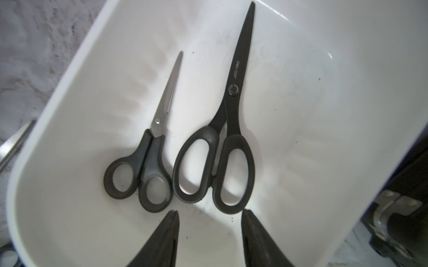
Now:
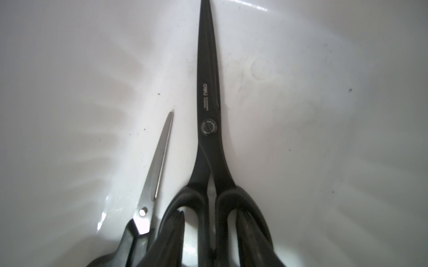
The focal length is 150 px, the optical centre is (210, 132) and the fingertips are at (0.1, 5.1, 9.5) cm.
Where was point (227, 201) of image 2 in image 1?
[232, 141]
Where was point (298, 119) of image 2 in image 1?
[284, 90]
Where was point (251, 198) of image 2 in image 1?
[248, 144]
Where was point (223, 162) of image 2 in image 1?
[237, 116]
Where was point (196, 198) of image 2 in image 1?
[212, 135]
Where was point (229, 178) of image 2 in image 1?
[237, 128]
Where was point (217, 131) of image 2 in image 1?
[238, 93]
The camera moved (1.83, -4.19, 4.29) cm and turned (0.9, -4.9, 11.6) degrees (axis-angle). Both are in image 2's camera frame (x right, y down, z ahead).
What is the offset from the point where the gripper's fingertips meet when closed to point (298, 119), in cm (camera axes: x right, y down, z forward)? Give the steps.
Same point in image 1: (284, 90)
Lens distortion: small
Without the rotation = (284, 90) rotated by (-0.9, 4.9, -11.6) degrees = (290, 75)
Parallax in y = 75 - 119 = -44 px
Pixels from centre = 75 - 132 = -57 px
Depth = (focal length * move down - pixels from centre * move ahead) / parallax = (150 * (-4.19) - (-57) * 4.29) / (-44) = (-628.5 - (-244.53)) / (-44) = -383.97 / (-44) = 8.7 cm
Right of the camera = (x - centre x) * depth / focal length = (298 - 210) * 8.7 / 150 = 5.1 cm
Down from the camera = (y - centre y) * depth / focal length = (119 - 132) * 8.7 / 150 = -0.8 cm
From the fingertips = (right, down, depth) - fingertips = (5.1, -0.8, 8.7) - (0.1, 5.1, 9.5) = (5.0, -5.9, -0.8) cm
Between the fingers? no
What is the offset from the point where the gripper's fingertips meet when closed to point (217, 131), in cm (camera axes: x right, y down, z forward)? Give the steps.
Same point in image 1: (238, 93)
Lens distortion: small, but non-square pixels can throw off triangulation
Depth by eye ~ 9.2 cm
Right of the camera = (x - centre x) * depth / focal length = (217 - 210) * 9.2 / 150 = 0.4 cm
Down from the camera = (y - centre y) * depth / focal length = (131 - 132) * 9.2 / 150 = -0.1 cm
From the fingertips = (right, down, depth) - fingertips = (0.4, -0.1, 9.2) - (0.1, 5.1, 9.5) = (0.3, -5.2, -0.3) cm
Between the fingers? no
